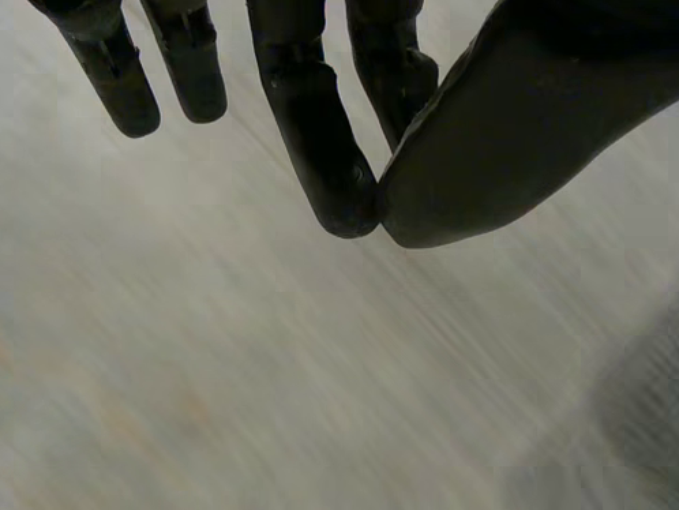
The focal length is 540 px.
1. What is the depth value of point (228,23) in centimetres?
Approximately 67.7 cm
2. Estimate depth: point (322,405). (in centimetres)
Approximately 53.1 cm
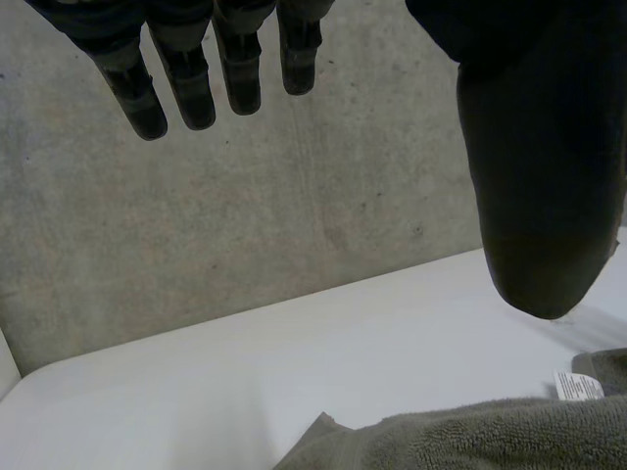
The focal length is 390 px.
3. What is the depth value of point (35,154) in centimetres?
Approximately 60.9 cm
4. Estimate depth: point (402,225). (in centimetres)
Approximately 80.0 cm
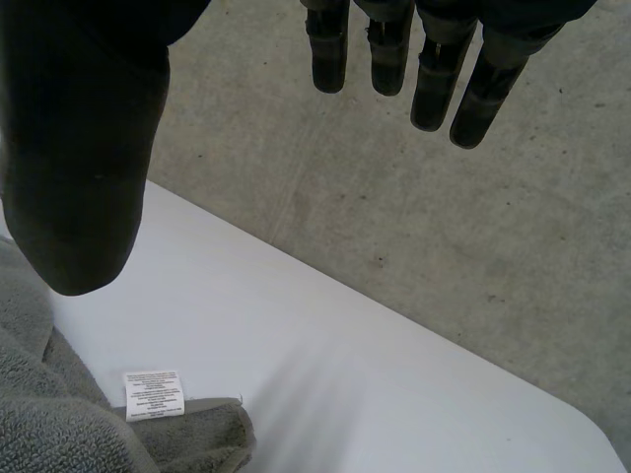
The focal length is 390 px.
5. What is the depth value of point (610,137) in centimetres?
Approximately 57.4 cm
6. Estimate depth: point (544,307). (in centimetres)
Approximately 64.6 cm
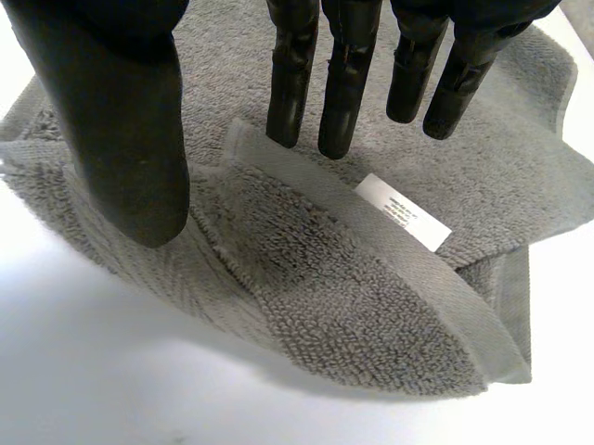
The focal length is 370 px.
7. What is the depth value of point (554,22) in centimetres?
Approximately 60.9 cm
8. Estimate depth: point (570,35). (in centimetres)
Approximately 61.4 cm
